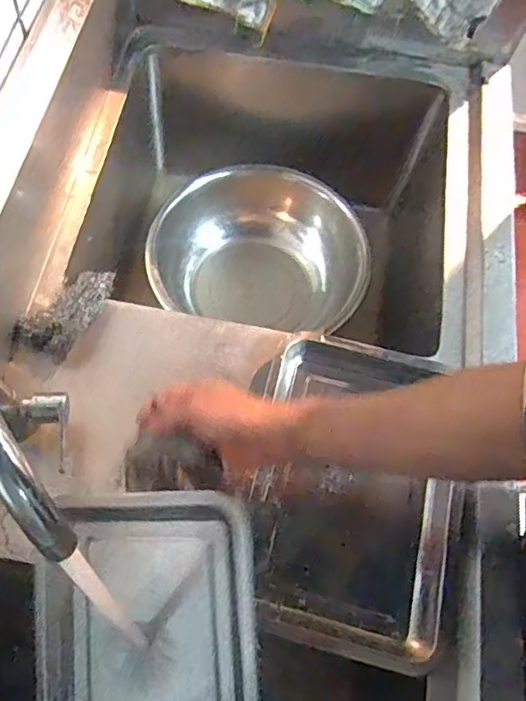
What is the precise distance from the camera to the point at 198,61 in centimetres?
88.6

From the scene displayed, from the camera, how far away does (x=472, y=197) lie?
77.1 cm

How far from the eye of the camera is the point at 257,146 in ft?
3.431

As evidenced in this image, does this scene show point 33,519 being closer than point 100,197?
Yes

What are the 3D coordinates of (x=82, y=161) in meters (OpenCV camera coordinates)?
(-0.246, -0.254, 0.756)

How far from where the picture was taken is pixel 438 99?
2.986 ft

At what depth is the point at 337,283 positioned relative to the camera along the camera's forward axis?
962 mm

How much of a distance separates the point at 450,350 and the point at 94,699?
0.505 meters

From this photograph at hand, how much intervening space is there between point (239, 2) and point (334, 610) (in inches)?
31.23

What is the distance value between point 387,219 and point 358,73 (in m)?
0.299

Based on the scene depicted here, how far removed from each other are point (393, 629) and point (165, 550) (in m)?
0.226

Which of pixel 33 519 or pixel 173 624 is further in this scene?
pixel 173 624

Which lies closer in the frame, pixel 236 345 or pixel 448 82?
pixel 236 345

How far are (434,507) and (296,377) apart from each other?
0.196m

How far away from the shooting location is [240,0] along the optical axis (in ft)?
2.694

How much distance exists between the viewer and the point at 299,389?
649 millimetres

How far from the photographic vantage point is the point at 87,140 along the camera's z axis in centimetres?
76.5

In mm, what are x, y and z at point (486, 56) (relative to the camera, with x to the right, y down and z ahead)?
(307, -411, 863)

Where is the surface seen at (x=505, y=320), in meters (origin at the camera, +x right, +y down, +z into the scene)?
(0.272, -0.032, 0.686)

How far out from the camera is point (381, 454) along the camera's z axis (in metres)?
0.481

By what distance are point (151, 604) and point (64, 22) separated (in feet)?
2.094

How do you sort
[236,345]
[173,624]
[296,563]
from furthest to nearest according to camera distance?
[236,345] → [296,563] → [173,624]

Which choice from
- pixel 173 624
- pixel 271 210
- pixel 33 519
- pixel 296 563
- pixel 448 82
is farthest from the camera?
pixel 271 210
